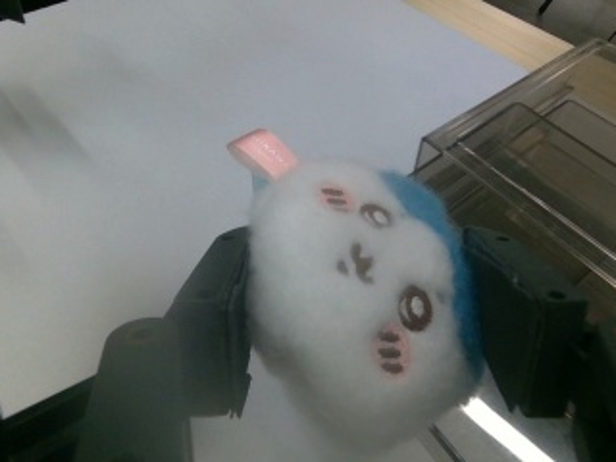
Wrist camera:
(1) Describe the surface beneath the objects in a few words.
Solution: A plain white tabletop or sheet
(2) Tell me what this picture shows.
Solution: A dark gripper holds a fluffy white and blue plush toy with an embroidered face above a white surface, beside a clear plastic container.
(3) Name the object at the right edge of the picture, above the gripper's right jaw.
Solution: A clear plastic container
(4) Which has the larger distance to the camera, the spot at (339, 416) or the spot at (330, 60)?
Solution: the spot at (330, 60)
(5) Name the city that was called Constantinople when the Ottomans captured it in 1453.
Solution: The city is now called Istanbul.
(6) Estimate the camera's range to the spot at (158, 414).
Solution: 5.0 cm
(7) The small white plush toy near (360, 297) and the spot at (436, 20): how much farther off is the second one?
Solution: 33.0 cm
